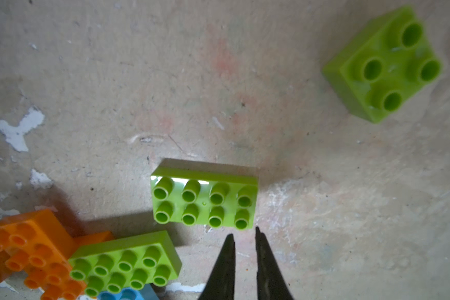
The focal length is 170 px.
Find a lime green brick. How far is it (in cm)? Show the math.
Location: (132, 261)
Opposite edges: (120, 238), (129, 286)
Size in the image = √((129 − 120)² + (286 − 238)²) = 49 px
True size ≈ 3.3 cm
Distance = focal length × true size ÷ size in the image = 170 × 3.3 ÷ 49 = 11.4 cm
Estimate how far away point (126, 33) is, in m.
0.084
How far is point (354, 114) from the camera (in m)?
0.095
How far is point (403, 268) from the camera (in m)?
0.143
